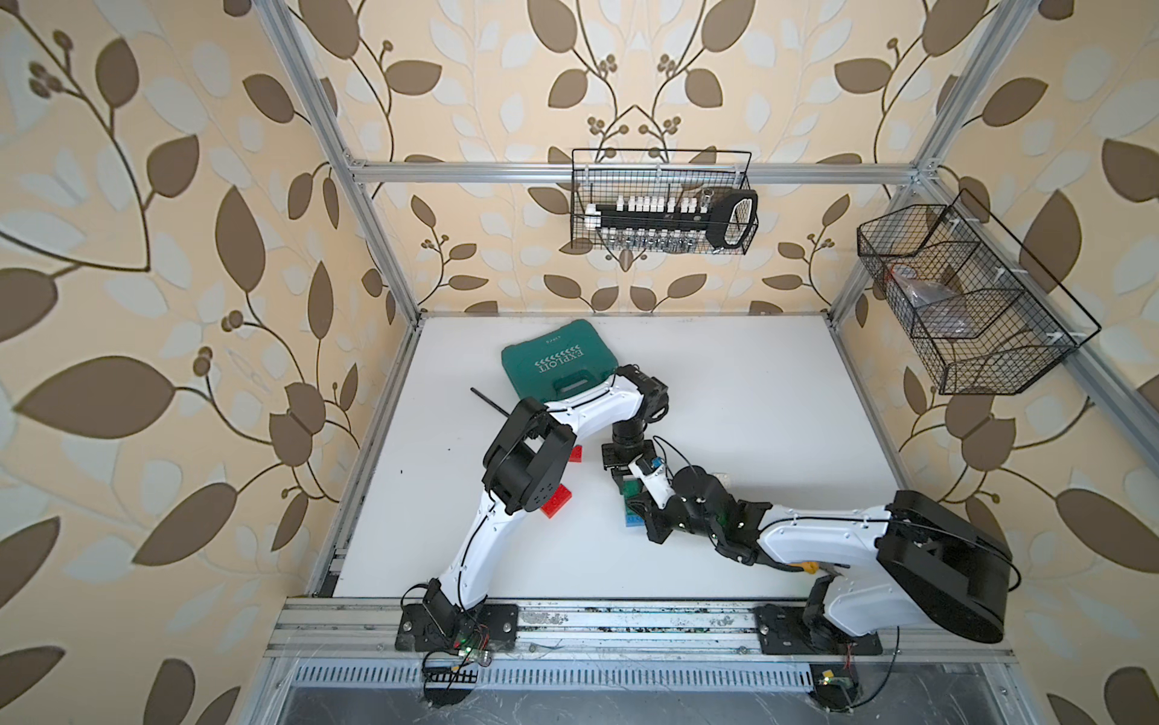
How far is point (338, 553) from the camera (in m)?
0.864
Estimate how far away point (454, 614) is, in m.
0.635
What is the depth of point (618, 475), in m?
0.824
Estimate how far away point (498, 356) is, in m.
1.081
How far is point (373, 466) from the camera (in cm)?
97.0
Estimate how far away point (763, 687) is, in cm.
70.5
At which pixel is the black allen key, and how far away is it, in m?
(503, 411), 1.035 m
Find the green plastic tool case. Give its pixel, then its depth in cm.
(564, 362), 106.5 cm
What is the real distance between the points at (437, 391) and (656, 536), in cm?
63.2
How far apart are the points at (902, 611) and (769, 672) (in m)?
0.301
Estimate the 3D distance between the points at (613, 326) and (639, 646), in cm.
75.1
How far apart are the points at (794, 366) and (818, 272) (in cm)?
25.7
